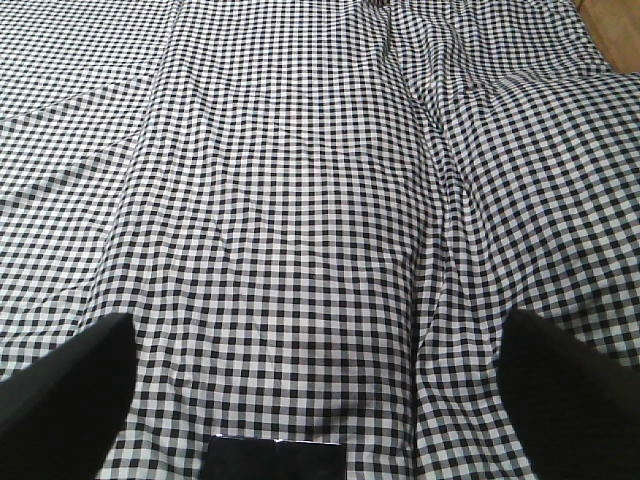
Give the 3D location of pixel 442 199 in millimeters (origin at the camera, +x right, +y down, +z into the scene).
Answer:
(214, -44, 883)

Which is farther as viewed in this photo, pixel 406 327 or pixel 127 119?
pixel 127 119

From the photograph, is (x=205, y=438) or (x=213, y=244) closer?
(x=205, y=438)

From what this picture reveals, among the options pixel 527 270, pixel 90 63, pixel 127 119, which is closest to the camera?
pixel 527 270

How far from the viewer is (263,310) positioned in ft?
2.216

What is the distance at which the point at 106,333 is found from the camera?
4.00 inches

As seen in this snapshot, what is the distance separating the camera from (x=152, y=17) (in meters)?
1.299

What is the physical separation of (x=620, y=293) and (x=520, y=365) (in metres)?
0.626

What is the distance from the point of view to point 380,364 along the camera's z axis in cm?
64.5

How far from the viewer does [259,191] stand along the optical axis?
812mm

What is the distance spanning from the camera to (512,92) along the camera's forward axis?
0.930 meters

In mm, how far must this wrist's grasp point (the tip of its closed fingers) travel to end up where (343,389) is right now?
534

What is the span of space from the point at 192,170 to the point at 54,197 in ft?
0.904

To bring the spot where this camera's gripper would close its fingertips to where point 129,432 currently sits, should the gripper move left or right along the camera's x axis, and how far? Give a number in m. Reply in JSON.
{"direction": "left", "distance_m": 0.225}

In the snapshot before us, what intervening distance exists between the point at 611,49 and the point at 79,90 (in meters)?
1.189

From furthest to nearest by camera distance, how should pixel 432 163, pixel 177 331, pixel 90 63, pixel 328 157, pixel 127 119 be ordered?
pixel 90 63
pixel 127 119
pixel 432 163
pixel 328 157
pixel 177 331

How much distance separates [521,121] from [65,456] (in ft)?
2.922

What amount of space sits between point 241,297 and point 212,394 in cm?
13.2

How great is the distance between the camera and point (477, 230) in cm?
83.1

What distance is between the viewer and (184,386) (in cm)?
62.5

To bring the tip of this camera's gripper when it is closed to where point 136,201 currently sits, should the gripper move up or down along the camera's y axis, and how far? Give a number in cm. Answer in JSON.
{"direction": "up", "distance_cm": 6.7}

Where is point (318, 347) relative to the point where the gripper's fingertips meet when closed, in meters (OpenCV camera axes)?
(-0.005, 0.132, 0.528)

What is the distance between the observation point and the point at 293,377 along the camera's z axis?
0.630m

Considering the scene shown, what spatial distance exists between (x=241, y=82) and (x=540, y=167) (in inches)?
23.34

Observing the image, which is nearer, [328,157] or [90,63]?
[328,157]

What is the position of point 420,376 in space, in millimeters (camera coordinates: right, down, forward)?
(138, 215, 699)

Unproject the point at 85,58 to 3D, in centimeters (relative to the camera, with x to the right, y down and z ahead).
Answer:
(-55.9, -39.2, 117.5)
